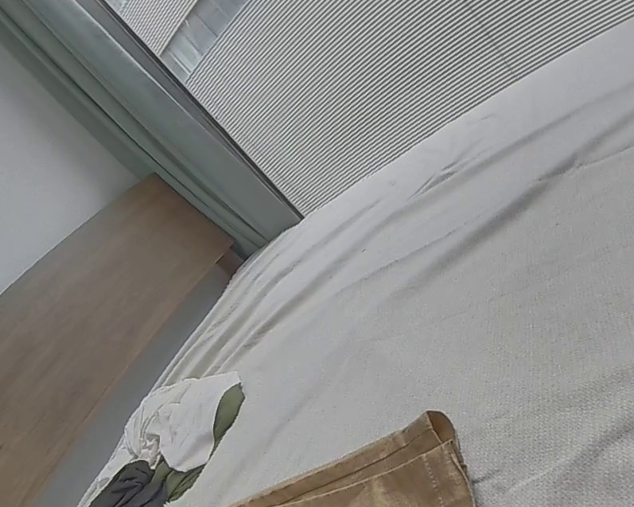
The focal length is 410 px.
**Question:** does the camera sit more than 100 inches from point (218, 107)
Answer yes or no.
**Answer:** no

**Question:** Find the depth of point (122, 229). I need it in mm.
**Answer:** about 1304 millimeters

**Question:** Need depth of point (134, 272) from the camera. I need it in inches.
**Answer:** about 49.4 inches

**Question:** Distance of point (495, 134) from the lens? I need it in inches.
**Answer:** about 25.2 inches

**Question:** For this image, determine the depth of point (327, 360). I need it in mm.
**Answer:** about 433 millimeters

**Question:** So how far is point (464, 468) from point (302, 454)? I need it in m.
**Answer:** about 0.182 meters

